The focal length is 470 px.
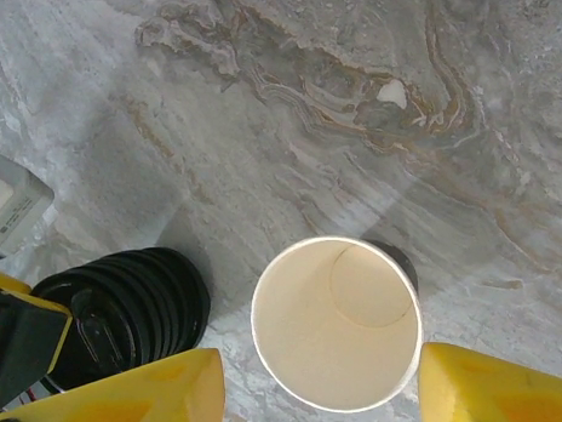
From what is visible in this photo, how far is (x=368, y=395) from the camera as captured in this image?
237 millimetres

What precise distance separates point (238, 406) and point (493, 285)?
0.217 metres

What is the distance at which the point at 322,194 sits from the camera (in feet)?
1.142

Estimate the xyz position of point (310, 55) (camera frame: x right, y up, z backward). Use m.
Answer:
(0.022, 0.116, -0.347)

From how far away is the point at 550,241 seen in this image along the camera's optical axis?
0.293 meters

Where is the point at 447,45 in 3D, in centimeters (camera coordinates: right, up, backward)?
(11.4, 11.3, -31.0)

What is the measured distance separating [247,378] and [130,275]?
0.428 ft

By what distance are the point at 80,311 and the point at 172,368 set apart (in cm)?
24.4

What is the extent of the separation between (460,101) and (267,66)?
0.480 ft

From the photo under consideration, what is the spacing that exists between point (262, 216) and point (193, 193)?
0.207ft

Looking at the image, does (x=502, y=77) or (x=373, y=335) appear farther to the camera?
(x=373, y=335)

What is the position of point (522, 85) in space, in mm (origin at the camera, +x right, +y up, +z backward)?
(158, 82, -294)

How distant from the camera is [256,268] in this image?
37.1 cm

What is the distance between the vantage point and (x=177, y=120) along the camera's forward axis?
1.283 ft

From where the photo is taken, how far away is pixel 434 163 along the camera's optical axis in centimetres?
31.7

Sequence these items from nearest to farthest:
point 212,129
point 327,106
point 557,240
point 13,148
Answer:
point 557,240 < point 327,106 < point 212,129 < point 13,148

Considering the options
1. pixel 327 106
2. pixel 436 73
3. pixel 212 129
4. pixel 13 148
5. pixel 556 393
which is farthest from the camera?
pixel 13 148

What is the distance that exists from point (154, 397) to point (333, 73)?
302 millimetres

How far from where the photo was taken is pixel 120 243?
1.368 ft

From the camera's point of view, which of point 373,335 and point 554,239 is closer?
point 554,239

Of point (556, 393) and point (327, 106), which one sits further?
point (327, 106)

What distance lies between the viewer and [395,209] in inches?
12.94

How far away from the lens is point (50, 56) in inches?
17.22
